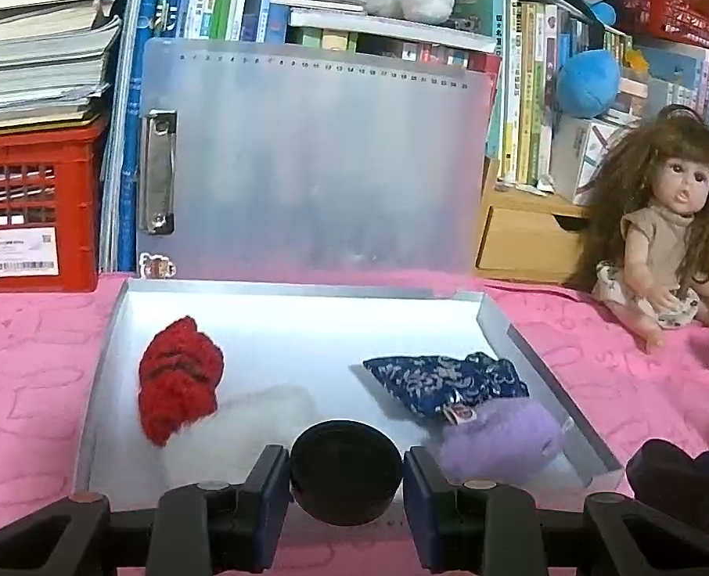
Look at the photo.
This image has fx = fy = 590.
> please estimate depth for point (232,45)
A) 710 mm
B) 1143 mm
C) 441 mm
C)
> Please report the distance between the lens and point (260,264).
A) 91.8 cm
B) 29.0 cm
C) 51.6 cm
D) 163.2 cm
C)
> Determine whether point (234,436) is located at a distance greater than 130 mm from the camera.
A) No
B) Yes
B)
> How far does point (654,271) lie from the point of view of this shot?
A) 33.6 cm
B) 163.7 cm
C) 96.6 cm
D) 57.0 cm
D)
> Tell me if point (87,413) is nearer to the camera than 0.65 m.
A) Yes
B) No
A)
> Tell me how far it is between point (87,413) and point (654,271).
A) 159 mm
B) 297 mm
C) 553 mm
C)
